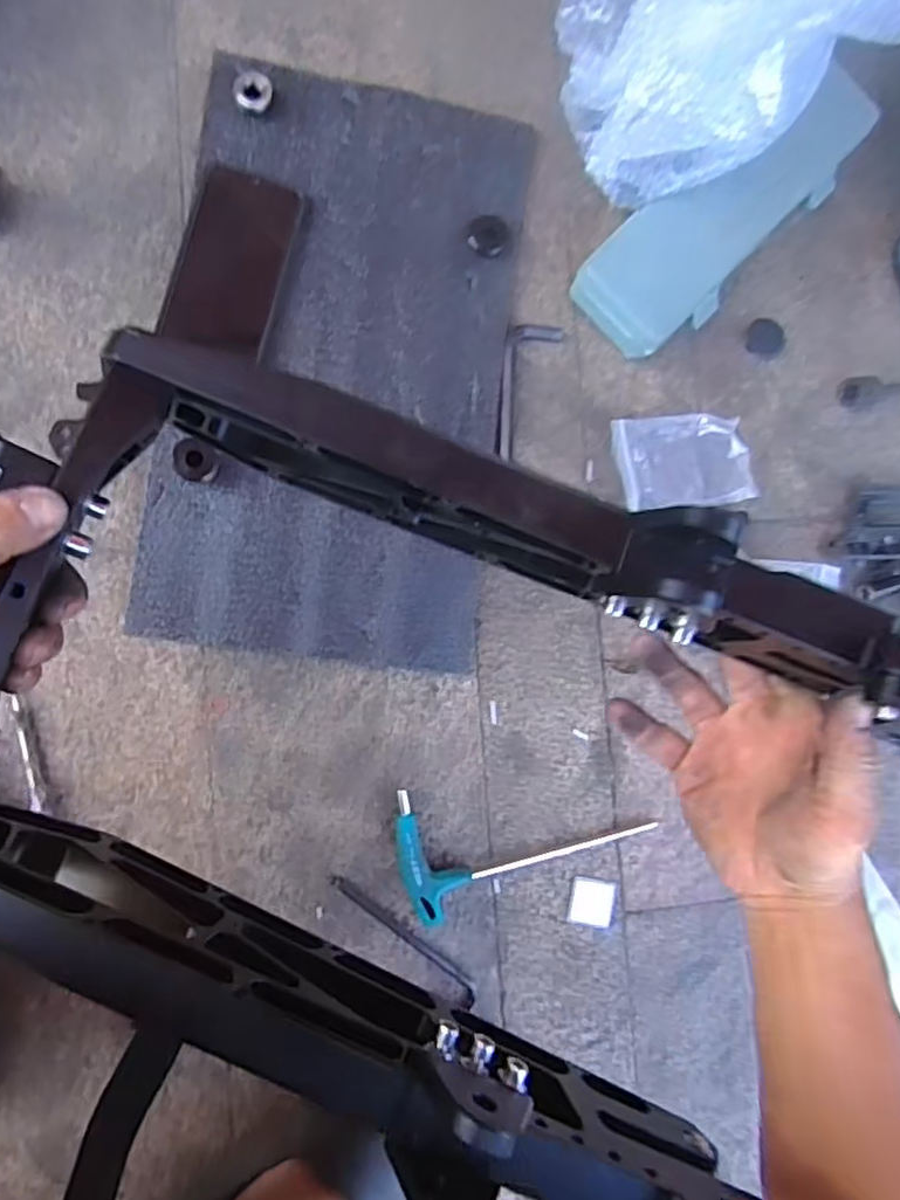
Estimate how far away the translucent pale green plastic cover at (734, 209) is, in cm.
58.7
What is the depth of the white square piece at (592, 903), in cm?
57.3
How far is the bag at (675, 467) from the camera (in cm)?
60.1
